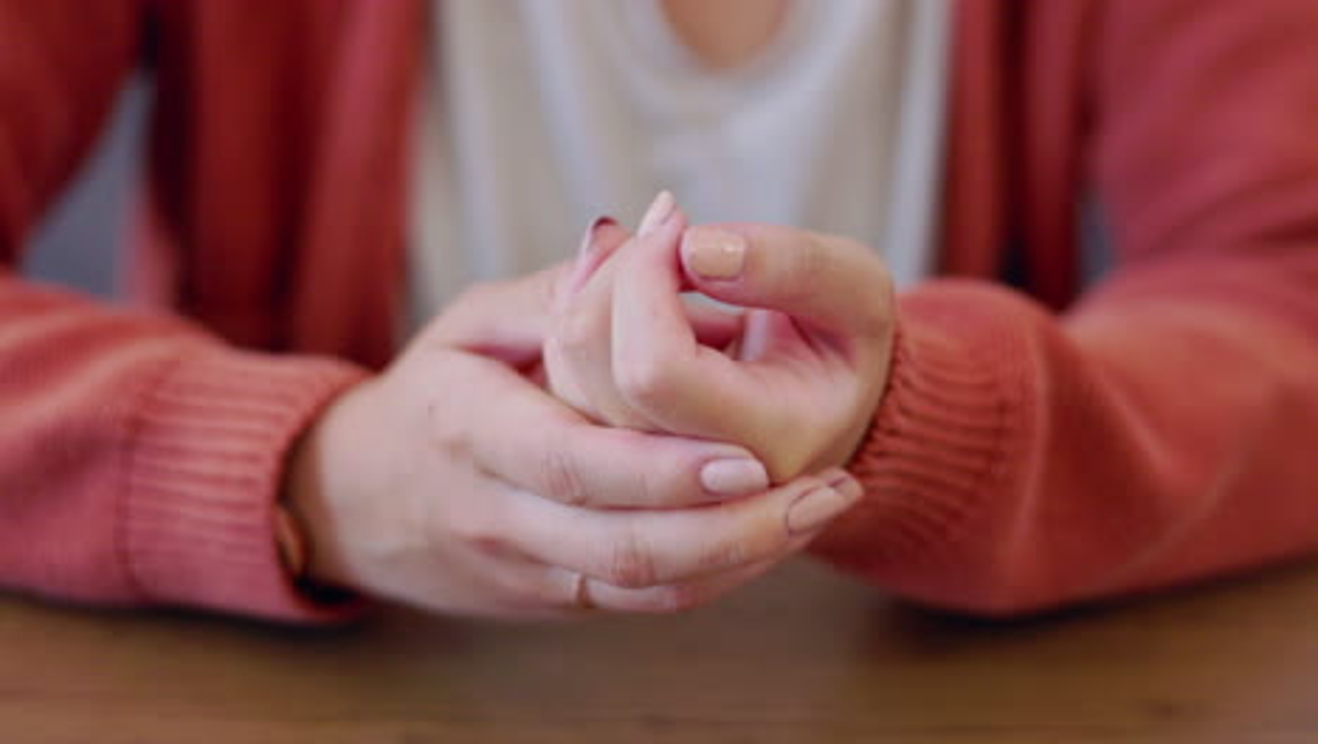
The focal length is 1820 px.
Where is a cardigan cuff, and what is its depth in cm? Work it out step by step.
Location: (925, 455)
Opposite edges: (874, 576), (967, 342)
Apparent size = √((967 − 874)² + (576 − 342)²) = 252 px
Actual size ≈ 7.3 cm
Depth = focal length × actual size / apparent size = 1820 × 7.3 / 252 = 52.7 cm
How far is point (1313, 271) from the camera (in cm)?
68.4
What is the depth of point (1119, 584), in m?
0.584
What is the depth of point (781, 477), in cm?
47.0
